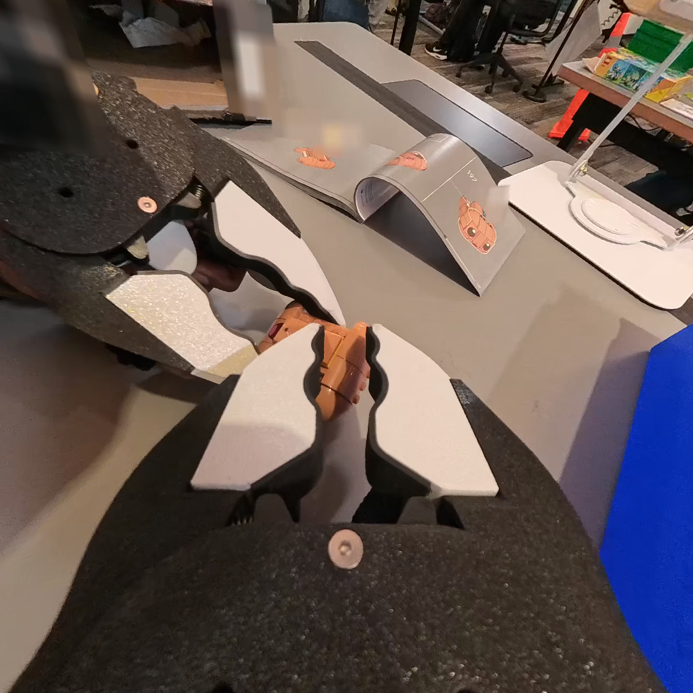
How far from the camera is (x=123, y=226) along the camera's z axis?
108mm

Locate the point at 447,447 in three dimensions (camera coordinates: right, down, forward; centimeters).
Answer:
(2.5, 2.5, 7.3)

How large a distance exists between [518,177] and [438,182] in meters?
0.189

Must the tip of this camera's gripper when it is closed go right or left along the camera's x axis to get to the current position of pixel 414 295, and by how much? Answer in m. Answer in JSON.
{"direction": "right", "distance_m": 0.058}

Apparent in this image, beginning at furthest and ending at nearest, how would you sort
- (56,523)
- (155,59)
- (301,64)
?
1. (301,64)
2. (155,59)
3. (56,523)

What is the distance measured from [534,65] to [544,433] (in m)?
5.245

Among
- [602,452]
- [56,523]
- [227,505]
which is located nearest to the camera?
[227,505]

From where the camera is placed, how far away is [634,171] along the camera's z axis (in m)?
2.421

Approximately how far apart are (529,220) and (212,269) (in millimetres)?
344

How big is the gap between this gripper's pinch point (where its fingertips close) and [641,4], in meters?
0.446

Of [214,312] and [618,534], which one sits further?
[618,534]

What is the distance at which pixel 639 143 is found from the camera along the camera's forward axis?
3.887ft

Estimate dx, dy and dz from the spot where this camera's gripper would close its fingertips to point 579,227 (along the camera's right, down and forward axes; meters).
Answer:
(0.266, -0.127, 0.187)

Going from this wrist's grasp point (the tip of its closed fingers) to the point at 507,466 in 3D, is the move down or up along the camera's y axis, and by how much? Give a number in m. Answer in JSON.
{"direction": "down", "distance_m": 0.037}

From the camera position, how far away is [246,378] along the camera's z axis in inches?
3.64

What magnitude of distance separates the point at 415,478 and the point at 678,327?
367mm

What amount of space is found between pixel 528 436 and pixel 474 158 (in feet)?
0.882

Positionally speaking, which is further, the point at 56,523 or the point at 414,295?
the point at 414,295

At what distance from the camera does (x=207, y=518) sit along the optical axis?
5.7cm

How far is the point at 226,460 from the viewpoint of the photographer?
0.068m

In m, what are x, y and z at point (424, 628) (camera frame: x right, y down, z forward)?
(0.011, 0.040, 0.042)

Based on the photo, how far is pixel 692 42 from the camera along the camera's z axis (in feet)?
3.723

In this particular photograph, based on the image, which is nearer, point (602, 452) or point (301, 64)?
point (602, 452)

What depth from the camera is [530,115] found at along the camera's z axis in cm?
272.1

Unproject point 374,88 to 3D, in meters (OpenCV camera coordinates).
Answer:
(0.044, -0.406, 0.458)

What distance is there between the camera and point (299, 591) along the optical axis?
0.045m

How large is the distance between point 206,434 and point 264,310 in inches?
6.17
